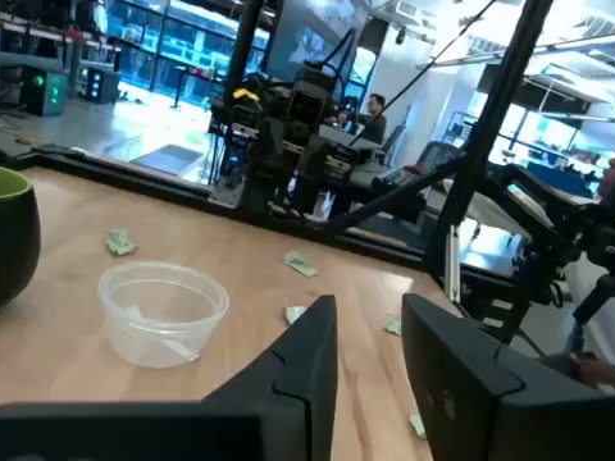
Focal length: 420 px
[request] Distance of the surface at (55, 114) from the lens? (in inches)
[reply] 198.8 in
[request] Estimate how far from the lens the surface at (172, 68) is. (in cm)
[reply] 512.4 cm
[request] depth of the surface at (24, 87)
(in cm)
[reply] 472.5 cm
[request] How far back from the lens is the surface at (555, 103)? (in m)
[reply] 4.650 m
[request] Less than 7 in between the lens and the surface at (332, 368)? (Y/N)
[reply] Y
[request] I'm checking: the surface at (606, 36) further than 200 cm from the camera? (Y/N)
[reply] Y
